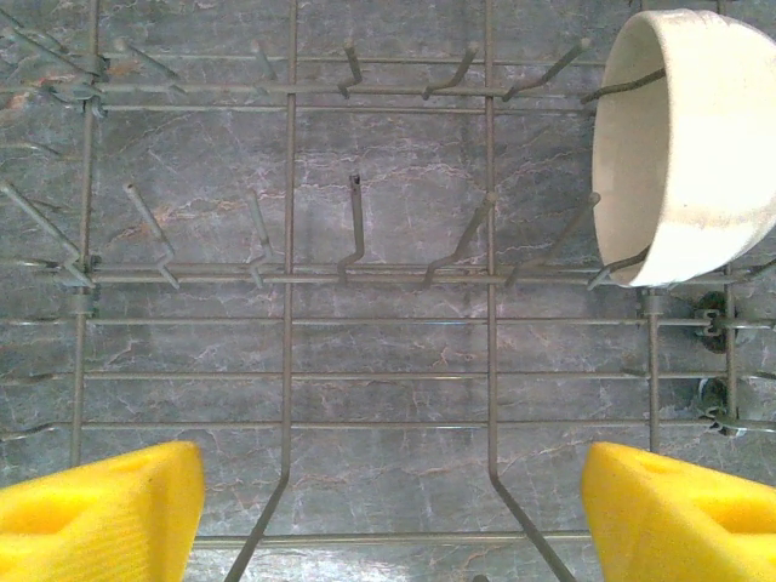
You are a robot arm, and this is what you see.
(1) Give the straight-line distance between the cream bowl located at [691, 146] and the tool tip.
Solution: The gap is 14.3cm.
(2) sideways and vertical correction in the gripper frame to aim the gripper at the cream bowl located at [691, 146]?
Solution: Move the gripper 9.9cm to the right and 4.6cm up.
